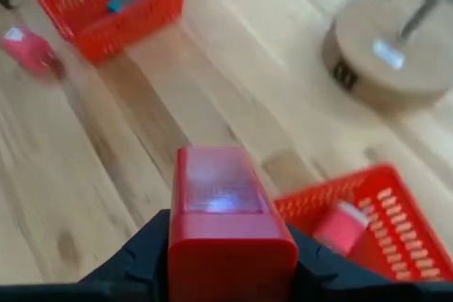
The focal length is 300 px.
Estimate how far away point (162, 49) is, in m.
0.35
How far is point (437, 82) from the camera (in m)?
0.28
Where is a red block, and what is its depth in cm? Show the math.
Pixel: (232, 253)
Edge pixels: (170, 241), (293, 241)
Size in pixels = 293 - 170 = 123 px
True size ≈ 2.6 cm
Distance = focal length * true size / size in pixels = 300 * 2.6 / 123 = 6.3 cm
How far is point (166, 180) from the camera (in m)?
0.30
